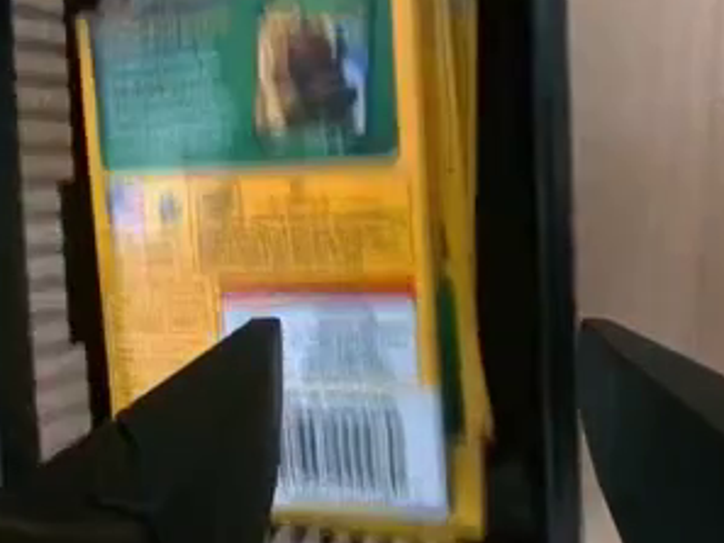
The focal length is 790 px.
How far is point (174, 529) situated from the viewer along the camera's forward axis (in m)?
0.064

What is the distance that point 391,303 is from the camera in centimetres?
13.1

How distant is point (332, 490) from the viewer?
0.454 ft

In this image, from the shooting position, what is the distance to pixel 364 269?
131 mm

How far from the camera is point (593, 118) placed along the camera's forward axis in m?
0.158

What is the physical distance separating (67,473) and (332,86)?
3.21 inches

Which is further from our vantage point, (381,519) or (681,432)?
(381,519)

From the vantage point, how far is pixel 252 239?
0.451 feet

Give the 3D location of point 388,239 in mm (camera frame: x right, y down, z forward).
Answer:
(4, -5, 129)

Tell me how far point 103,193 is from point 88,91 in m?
0.019

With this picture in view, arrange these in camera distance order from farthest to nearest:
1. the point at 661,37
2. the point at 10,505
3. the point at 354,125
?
1. the point at 661,37
2. the point at 354,125
3. the point at 10,505

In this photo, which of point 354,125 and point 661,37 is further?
point 661,37

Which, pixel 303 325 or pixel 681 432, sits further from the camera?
pixel 303 325

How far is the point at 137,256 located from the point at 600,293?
0.301 ft

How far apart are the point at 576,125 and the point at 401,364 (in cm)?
6.5

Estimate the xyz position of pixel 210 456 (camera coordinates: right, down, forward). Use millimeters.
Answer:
(-14, 16, 72)

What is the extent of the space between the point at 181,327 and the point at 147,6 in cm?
5.8

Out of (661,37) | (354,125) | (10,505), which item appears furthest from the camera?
(661,37)

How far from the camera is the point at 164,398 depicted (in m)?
0.080

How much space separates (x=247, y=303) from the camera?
139 millimetres

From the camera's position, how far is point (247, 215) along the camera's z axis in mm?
137

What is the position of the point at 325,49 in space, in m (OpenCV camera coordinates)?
(-0.006, -0.037, 0.129)
